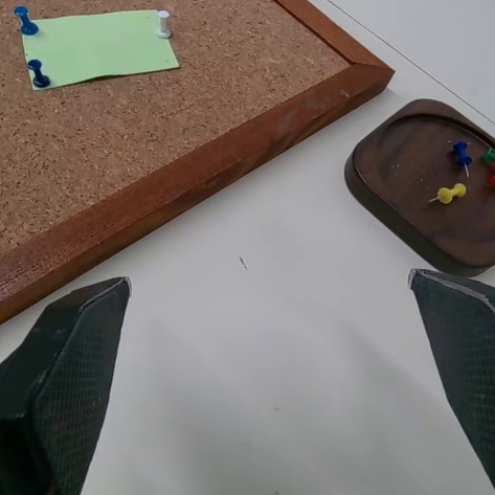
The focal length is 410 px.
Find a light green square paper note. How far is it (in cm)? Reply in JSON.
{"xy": [77, 47], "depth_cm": 21.7}
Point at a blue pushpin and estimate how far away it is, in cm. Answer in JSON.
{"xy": [29, 28], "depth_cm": 21.5}
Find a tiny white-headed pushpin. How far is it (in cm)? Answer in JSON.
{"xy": [164, 31], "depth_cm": 23.0}
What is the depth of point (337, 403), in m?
0.162
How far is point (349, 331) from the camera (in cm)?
17.7
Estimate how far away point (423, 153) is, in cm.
21.8
